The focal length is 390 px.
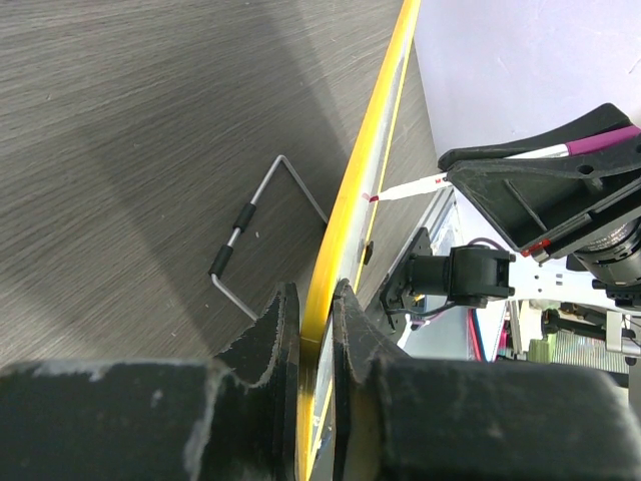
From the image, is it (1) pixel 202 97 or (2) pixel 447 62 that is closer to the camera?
(1) pixel 202 97

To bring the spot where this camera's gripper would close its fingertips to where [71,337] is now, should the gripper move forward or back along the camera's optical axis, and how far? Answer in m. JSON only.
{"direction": "forward", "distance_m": 0.076}

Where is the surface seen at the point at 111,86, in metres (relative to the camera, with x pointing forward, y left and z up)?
(0.245, 0.132, 0.098)

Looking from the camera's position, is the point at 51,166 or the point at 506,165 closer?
the point at 51,166

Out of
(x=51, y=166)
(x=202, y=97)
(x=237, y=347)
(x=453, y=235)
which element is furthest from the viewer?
(x=453, y=235)

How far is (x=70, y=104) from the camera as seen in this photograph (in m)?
0.225

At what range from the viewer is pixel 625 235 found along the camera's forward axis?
27.7 cm

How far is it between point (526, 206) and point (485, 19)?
0.530 meters

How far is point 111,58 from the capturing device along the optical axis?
0.803ft

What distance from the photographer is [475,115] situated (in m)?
0.724

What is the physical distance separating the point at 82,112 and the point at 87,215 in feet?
0.201

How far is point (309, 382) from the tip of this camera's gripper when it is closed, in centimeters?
4.0

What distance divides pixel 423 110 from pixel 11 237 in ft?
2.166

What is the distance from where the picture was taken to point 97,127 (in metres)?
0.238

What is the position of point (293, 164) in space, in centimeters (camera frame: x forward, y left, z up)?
(39.7, 2.8, 7.8)

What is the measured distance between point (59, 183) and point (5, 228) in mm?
36

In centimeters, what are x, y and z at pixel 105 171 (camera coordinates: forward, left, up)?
(24.2, 13.4, 4.4)

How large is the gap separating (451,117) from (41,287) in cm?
71.6

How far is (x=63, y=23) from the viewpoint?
8.74 inches

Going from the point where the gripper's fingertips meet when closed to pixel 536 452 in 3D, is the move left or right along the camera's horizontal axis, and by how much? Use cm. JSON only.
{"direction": "right", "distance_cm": 2.0}

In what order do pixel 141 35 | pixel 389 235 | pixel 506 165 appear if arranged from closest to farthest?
pixel 506 165 → pixel 141 35 → pixel 389 235

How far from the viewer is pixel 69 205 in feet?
0.737

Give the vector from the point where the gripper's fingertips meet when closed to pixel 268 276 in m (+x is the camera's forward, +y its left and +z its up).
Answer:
(0.215, 0.045, -0.013)

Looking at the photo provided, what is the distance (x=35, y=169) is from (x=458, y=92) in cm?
68.9

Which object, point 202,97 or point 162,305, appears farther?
point 202,97

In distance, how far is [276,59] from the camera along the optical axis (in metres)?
0.375

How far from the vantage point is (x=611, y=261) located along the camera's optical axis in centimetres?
30.0
